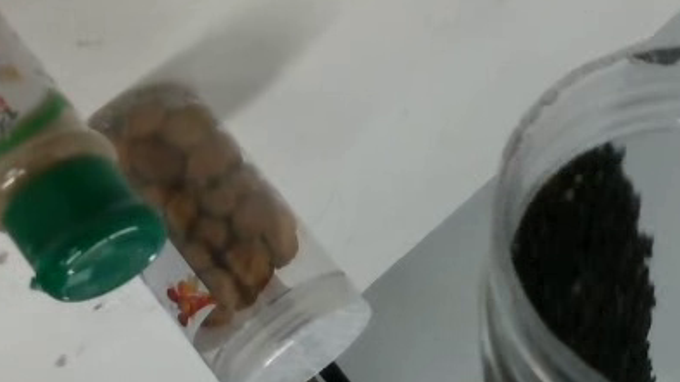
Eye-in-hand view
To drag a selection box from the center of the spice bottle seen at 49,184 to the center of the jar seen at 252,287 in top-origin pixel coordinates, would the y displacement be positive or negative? positive
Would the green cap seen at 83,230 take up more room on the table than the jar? no
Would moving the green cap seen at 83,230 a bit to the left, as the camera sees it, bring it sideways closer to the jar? no
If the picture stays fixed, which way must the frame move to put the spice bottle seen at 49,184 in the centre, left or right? left
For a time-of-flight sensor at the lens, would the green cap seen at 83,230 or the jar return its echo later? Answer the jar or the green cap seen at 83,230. the jar
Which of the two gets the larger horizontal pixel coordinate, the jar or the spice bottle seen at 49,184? the jar
